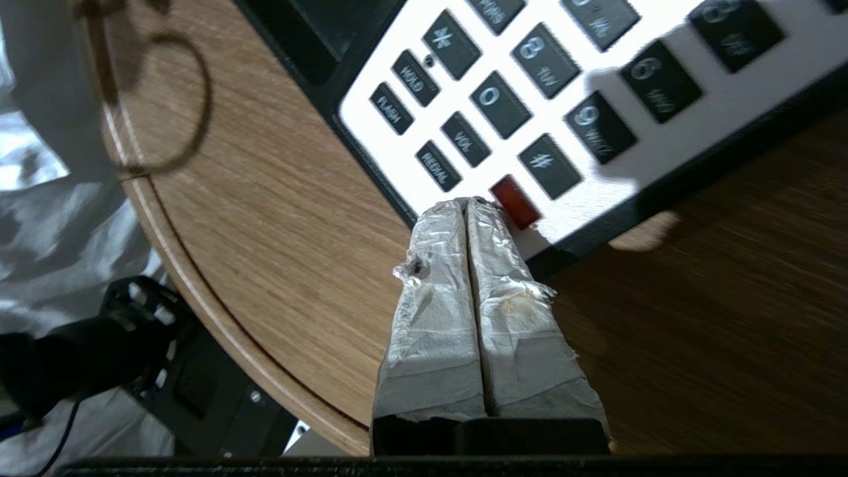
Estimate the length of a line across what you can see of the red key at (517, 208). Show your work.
Actual size: about 1.5 cm
Opposite edges: (499, 182), (529, 224)
Size in the image = sqrt((529 - 499)^2 + (224 - 182)^2) = 52 px
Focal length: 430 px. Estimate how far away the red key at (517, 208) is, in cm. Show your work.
Distance from the camera = focal length * actual size / size in the image = 430 * 1.5 / 52 = 12.4 cm
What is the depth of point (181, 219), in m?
0.243
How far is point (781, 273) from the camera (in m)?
0.120
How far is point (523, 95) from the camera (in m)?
0.106
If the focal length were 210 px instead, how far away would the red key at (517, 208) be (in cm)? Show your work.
Distance from the camera = focal length * actual size / size in the image = 210 * 1.5 / 52 = 6.1 cm
